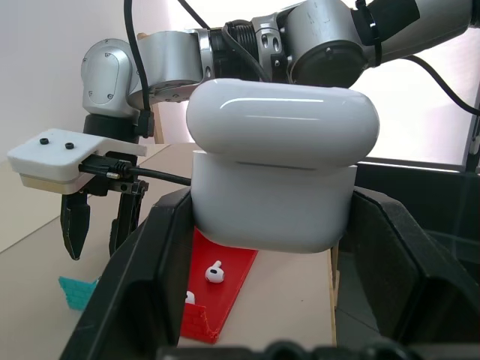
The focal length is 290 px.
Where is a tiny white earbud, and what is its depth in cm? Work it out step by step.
Pixel: (214, 274)
Edges: (214, 262), (214, 283)
Size in pixels = 283 − 262 = 21 px
True size ≈ 2.0 cm
Distance = focal length × true size ÷ size in pixels = 290 × 2.0 ÷ 21 = 27.6 cm
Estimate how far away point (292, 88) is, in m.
0.076
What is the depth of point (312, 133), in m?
0.074
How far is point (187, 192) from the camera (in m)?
0.094
